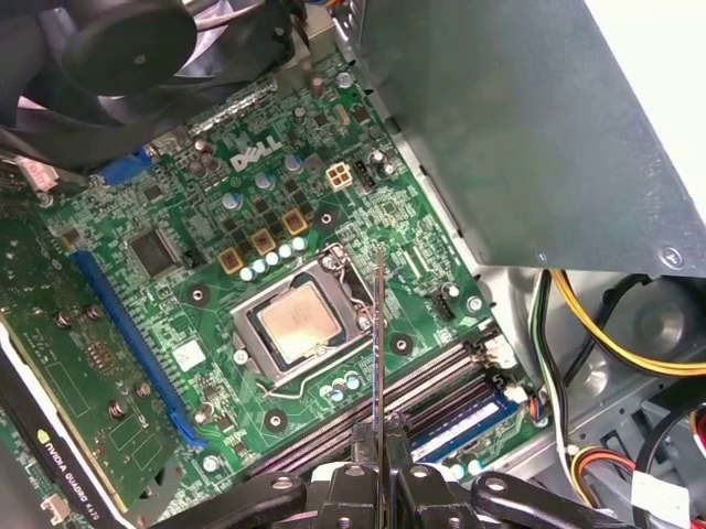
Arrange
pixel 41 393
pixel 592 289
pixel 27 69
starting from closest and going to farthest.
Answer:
pixel 27 69
pixel 41 393
pixel 592 289

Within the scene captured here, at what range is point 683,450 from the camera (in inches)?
8.85

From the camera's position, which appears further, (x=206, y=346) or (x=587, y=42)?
(x=206, y=346)

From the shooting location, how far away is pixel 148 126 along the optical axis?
16.3cm

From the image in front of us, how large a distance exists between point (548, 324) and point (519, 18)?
0.590 feet

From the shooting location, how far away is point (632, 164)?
0.313ft

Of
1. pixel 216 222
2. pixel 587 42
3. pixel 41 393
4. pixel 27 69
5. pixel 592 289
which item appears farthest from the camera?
pixel 592 289

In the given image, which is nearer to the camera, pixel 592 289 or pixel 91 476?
pixel 91 476

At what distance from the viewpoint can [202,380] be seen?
0.724 ft

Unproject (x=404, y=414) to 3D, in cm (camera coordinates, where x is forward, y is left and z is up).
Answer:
(22.2, -2.7, -7.4)

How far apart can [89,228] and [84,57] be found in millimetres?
128

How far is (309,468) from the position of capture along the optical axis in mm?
216

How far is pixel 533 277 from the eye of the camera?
0.780ft

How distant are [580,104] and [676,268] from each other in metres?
0.04

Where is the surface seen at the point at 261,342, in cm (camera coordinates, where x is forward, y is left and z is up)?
(21.7, 4.4, -3.6)

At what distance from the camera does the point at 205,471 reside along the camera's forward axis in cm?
22.2

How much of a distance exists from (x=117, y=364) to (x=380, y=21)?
18.3 centimetres

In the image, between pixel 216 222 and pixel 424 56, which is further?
pixel 216 222

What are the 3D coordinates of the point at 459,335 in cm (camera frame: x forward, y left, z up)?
(22.8, -5.6, -3.4)

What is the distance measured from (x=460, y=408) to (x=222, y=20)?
0.633 feet

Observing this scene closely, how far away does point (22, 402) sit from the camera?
0.486 feet

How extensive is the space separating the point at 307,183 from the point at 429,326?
97mm

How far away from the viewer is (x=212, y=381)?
0.22 m
